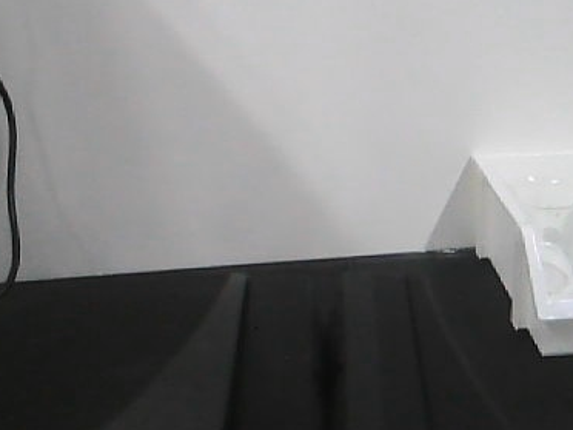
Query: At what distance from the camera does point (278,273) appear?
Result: The range from the camera to point (278,273) is 85.2cm.
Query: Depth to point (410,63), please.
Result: Along the camera's viewing axis, point (410,63) is 77.5cm out.
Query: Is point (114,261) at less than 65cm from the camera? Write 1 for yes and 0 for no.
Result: 0
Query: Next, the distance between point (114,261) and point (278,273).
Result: In the real scene, point (114,261) and point (278,273) are separated by 18.0cm, point to point.
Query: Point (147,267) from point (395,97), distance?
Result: From point (147,267) to point (395,97) it is 33.3cm.
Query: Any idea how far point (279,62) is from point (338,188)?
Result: Point (338,188) lies at a distance from point (279,62) of about 15.6cm.
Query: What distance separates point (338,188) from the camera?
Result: The depth of point (338,188) is 83.4cm.
